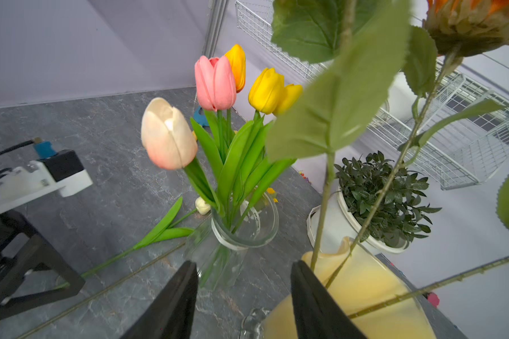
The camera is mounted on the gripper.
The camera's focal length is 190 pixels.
If you cut the photo vertically between the yellow tulip at (x=266, y=91) and the cream tulip at (x=168, y=135), would the cream tulip at (x=168, y=135) be on the right-hand piece?
no
If the two objects were actually the same size, which would look smaller in the image, the yellow tulip at (x=266, y=91) or the cream tulip at (x=168, y=135)?
the yellow tulip
After mirroring the image left-to-right, would the cream tulip at (x=168, y=135) sit to the right or left of the yellow tulip at (x=266, y=91)?
right
In a top-to-bottom list of what's in the photo, would the pink tulip at (x=215, y=83) be placed ahead of the cream tulip at (x=168, y=135)?
yes
If a sonar at the camera pinged, whose echo would come back first, the cream tulip at (x=168, y=135) or the yellow tulip at (x=266, y=91)?
the cream tulip
